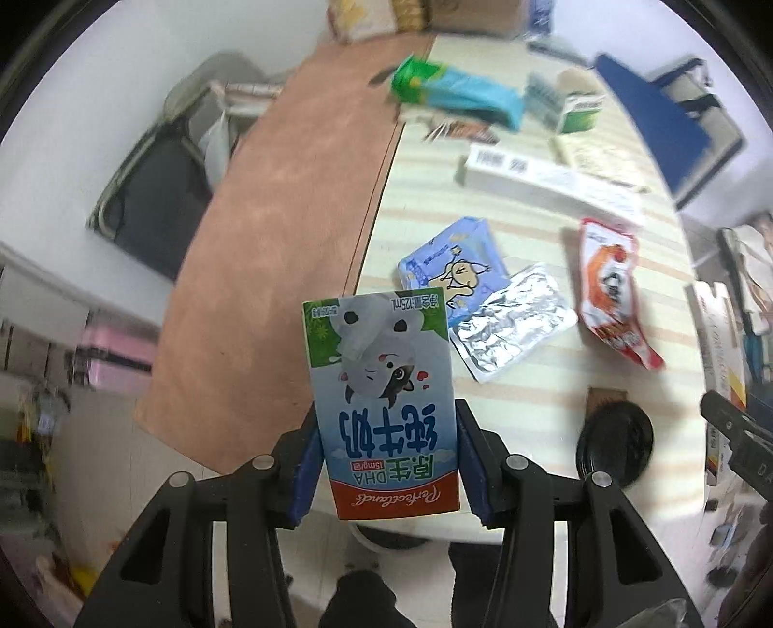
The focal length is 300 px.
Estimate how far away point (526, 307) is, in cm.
30.5
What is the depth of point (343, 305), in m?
0.100
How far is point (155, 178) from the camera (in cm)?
67.8
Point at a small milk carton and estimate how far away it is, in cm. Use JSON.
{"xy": [382, 396], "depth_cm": 9.7}
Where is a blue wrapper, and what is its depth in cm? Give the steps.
Location: (452, 264)
Edges: (432, 238), (480, 305)
Span in pixels = √((480 - 432)² + (305 - 238)²) = 82 px
Physical span ≈ 9.1 cm
Distance from the camera = focal length · physical span / span in pixels = 300 · 9.1 / 82 = 33.3 cm
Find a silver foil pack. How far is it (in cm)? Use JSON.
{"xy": [515, 321], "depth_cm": 30.3}
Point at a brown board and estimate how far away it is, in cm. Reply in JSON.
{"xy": [280, 242], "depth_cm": 38.9}
